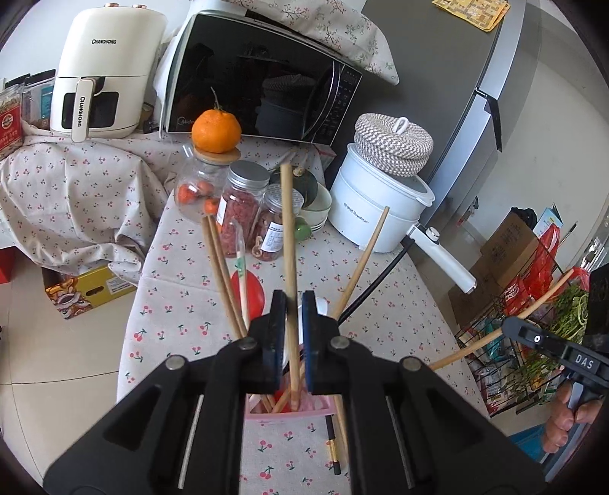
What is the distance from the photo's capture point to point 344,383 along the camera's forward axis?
0.065 m

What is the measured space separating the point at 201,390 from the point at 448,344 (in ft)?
1.653

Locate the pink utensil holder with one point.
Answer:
(289, 412)

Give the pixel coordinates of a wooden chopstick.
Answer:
(287, 243)

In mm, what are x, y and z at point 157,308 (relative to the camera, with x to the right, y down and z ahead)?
(-176, 89, 256)

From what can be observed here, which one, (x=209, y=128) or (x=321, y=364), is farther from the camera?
(x=209, y=128)

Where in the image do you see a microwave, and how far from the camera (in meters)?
(259, 88), 0.408 meters

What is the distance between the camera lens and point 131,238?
1.485ft

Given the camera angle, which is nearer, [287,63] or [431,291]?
[287,63]

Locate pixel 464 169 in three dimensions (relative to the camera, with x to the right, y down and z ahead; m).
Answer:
(0.472, -0.193, 0.504)

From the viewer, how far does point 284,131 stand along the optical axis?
52.8 cm

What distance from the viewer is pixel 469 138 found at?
457 mm

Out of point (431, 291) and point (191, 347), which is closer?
point (191, 347)

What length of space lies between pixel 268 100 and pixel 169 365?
0.514 meters

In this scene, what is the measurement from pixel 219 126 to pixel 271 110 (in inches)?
8.01

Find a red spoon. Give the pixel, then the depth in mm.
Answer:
(249, 291), 170 mm

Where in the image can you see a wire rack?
(498,371)

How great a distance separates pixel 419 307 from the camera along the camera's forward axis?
0.441 meters

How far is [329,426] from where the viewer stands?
213 millimetres

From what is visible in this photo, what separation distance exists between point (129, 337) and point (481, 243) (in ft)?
10.293

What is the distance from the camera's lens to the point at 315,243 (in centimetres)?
47.8

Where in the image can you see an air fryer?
(103, 73)

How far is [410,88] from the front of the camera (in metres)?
0.550
